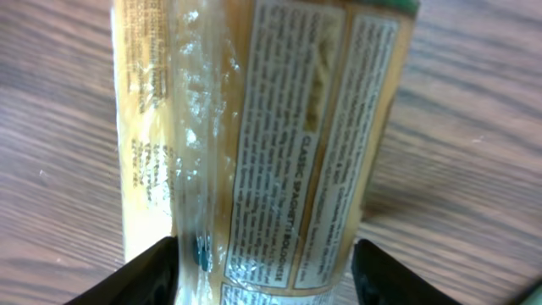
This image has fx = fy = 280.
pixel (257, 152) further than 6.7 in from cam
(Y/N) N
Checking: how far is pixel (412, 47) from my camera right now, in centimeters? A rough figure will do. 9 cm
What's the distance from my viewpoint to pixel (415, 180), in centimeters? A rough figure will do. 10 cm
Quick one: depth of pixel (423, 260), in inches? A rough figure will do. 4 in
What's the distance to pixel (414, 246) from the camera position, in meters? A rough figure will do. 0.11 m
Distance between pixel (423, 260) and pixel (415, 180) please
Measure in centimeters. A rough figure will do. 4 cm
